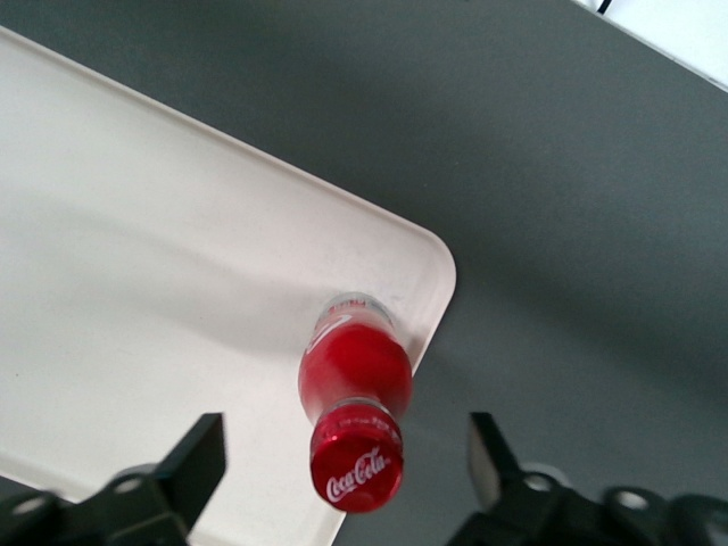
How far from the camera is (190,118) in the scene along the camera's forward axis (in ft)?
0.954

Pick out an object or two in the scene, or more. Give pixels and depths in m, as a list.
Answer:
- tray [138, 296]: 0.297 m

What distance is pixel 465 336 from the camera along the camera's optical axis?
321 mm

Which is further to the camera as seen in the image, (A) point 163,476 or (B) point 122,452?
(B) point 122,452

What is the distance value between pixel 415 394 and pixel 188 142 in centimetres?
23.7

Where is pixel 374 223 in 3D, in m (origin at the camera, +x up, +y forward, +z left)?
(0.035, 0.308, -0.004)

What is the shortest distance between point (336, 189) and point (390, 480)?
0.207 meters

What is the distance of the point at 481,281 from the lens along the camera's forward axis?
319 mm

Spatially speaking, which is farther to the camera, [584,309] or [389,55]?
[584,309]

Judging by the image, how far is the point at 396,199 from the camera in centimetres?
30.8

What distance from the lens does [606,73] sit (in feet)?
1.027

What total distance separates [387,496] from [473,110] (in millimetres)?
259

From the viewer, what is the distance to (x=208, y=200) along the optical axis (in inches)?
11.65

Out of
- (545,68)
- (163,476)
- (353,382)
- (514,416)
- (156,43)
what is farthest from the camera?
(514,416)

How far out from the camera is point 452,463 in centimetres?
32.8

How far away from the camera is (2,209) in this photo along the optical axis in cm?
28.4

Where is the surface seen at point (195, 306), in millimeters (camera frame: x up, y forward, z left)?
(-23, 301, 120)

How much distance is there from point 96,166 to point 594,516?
1.065 feet
